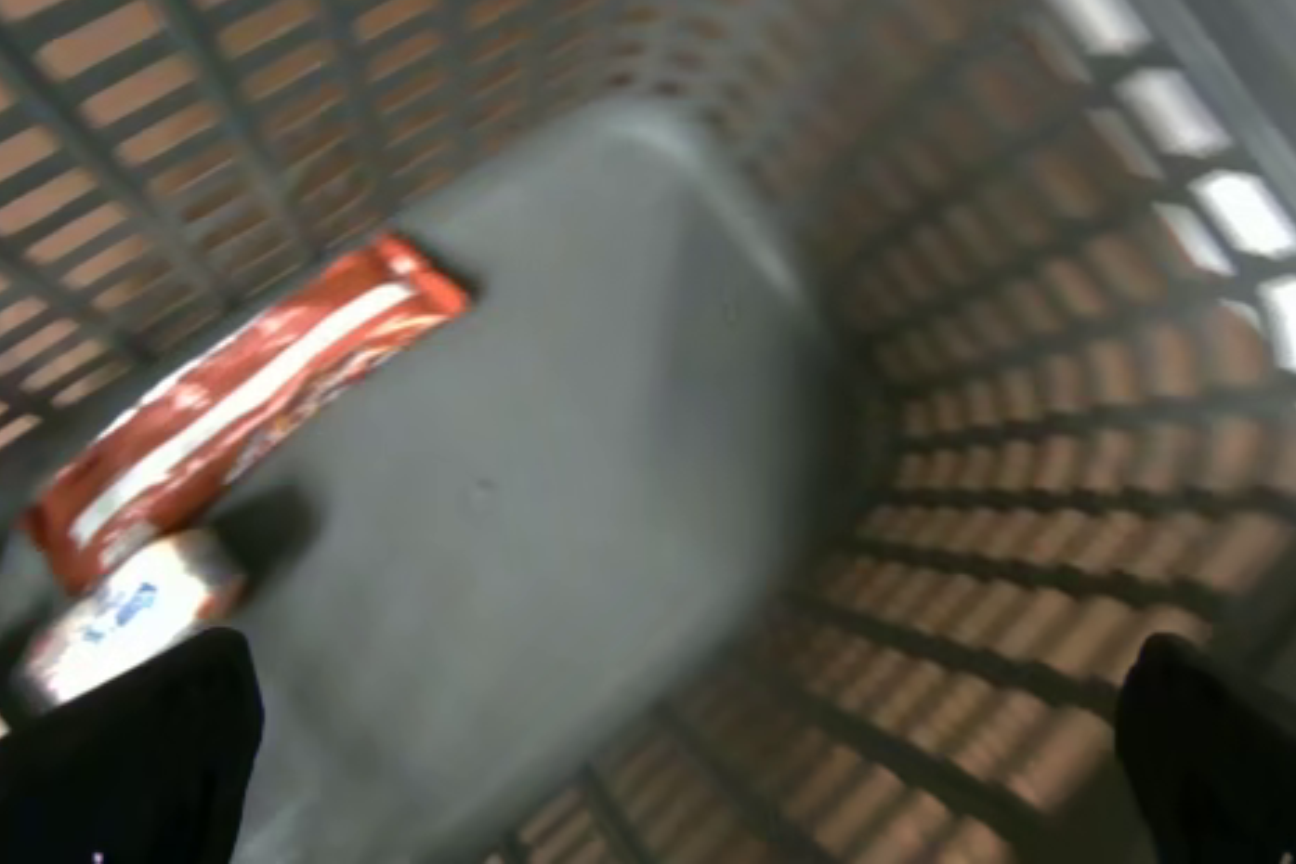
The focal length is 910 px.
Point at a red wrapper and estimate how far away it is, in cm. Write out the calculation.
Position in the image: (216, 416)
Opposite edges: (46, 552), (422, 260)
Span in pixels = √((422 - 46)² + (552 - 260)²) = 476 px
True span ≈ 17.2 cm
Depth = focal length · true span / span in pixels = 910 · 17.2 / 476 = 32.9 cm
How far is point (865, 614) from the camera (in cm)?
33.2
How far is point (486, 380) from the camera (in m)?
0.388
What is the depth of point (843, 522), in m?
0.413
